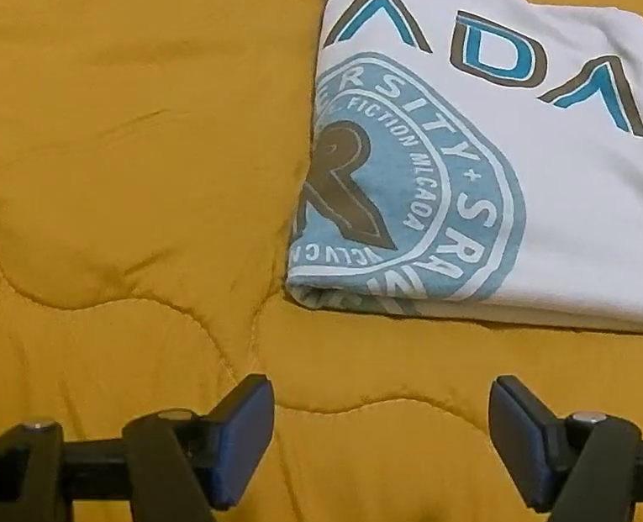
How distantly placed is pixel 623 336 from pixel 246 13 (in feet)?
1.067

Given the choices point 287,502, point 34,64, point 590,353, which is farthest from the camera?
point 34,64

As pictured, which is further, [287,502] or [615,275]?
[615,275]

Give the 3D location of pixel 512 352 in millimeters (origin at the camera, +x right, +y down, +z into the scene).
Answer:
(86, 42, 276)

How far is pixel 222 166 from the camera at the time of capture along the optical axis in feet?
1.066

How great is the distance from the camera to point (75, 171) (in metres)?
0.300

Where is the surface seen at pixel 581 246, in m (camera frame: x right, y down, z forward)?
(0.129, -0.007, 0.296)

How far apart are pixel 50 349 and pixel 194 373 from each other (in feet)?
0.202

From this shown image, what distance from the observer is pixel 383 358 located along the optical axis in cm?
26.3

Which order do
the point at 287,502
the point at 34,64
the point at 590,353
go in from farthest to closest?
1. the point at 34,64
2. the point at 590,353
3. the point at 287,502

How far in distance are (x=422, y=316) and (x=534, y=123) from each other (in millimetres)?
142

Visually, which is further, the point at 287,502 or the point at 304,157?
the point at 304,157

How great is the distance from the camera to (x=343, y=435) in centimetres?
24.3

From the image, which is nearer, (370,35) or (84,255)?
(84,255)

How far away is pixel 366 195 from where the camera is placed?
28.4 centimetres

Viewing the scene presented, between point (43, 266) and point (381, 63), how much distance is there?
20.6cm

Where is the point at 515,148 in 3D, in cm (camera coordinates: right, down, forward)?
(10.4, -6.1, 32.5)

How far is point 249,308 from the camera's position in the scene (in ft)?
0.878

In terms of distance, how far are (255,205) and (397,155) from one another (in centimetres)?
7.3

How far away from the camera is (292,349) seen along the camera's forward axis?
0.850 feet

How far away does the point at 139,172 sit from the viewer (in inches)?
12.19

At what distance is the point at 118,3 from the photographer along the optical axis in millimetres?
408

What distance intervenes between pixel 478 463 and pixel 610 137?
0.701 ft
